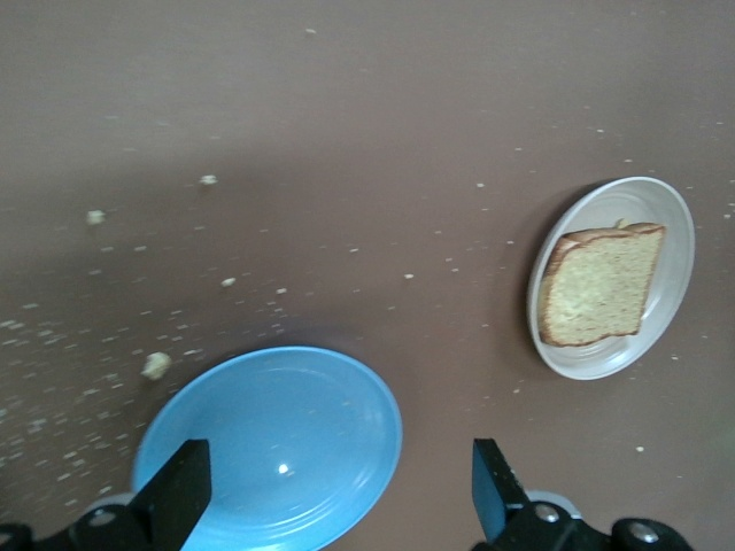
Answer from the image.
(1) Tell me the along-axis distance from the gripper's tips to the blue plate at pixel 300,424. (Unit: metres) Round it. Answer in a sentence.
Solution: Measured along the approach axis, the fingertips are short of the blue plate by 0.18 metres.
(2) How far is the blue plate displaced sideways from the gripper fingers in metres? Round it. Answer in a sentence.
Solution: The left/right displacement of the blue plate relative to the tool tip is 0.05 metres left.
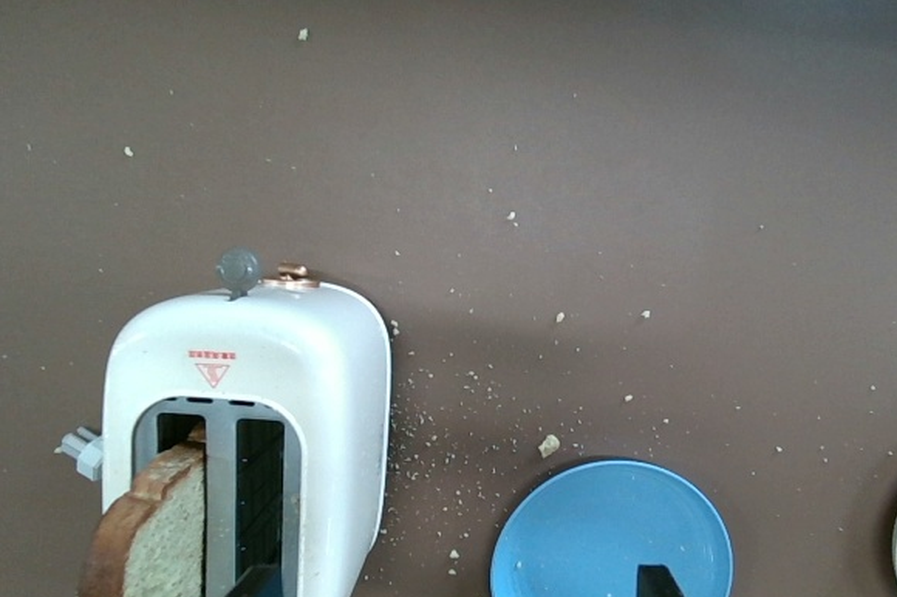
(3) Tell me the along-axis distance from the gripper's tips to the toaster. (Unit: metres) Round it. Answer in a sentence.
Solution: Measured along the approach axis, the fingertips are short of the toaster by 0.15 metres.
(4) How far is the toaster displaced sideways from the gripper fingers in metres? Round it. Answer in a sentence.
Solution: The left/right displacement of the toaster relative to the tool tip is 0.11 metres left.
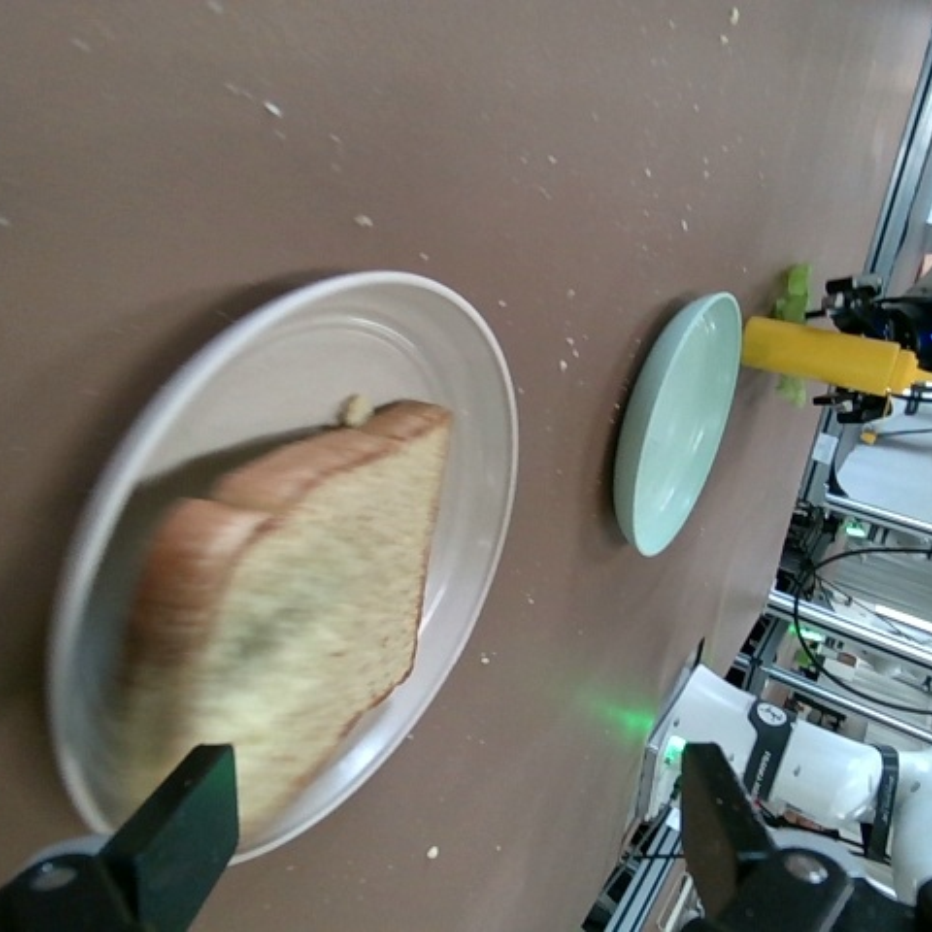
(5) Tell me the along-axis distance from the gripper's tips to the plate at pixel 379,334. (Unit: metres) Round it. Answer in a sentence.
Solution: Measured along the approach axis, the fingertips are short of the plate at pixel 379,334 by 0.10 metres.
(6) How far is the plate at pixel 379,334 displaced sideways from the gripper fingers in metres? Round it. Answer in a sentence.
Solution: The left/right displacement of the plate at pixel 379,334 relative to the tool tip is 0.03 metres left.
